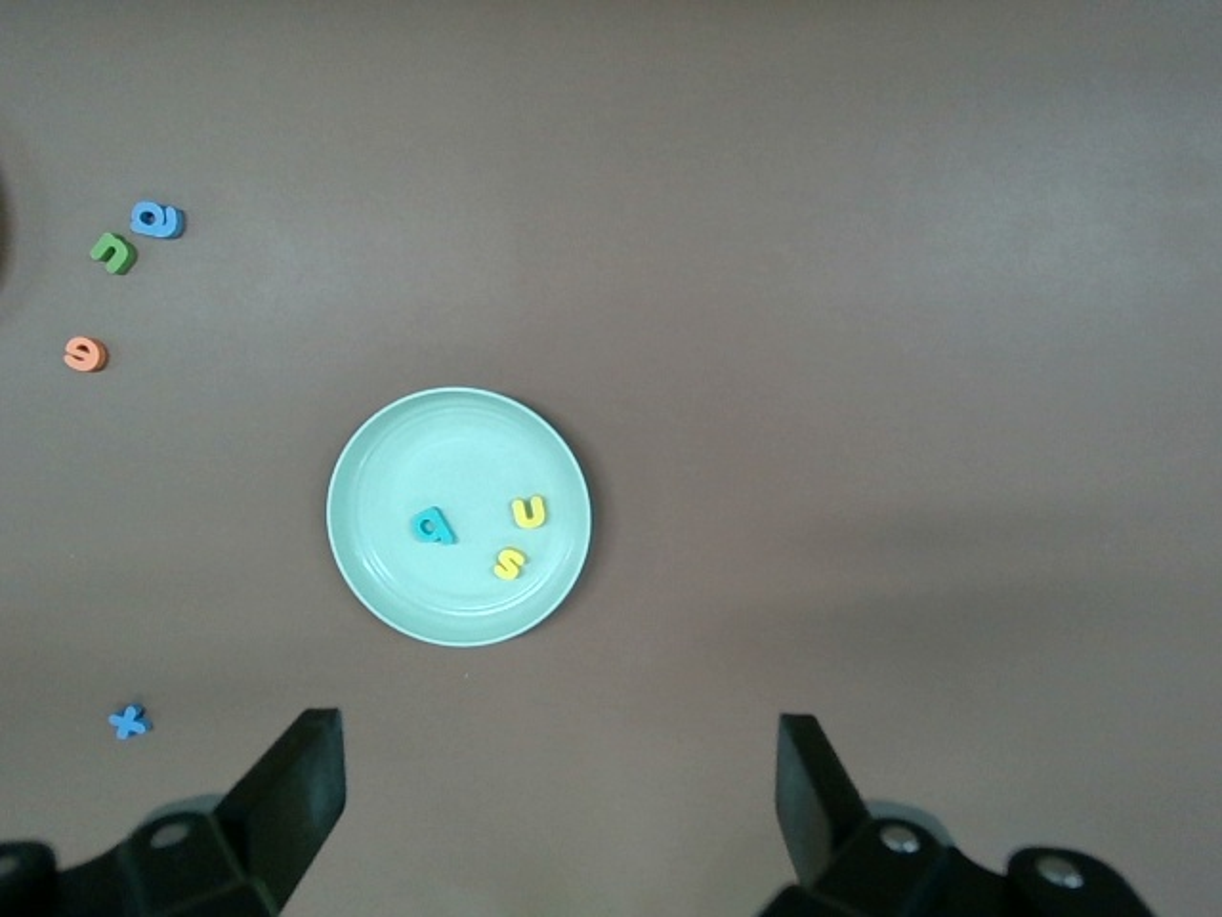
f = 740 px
Q: Width of the round pale mint-green plate @ [464, 453] please.
A: 19.8cm
Q: What is the distance between the camera and the round pale mint-green plate @ [464, 453]?
A: 56.6cm
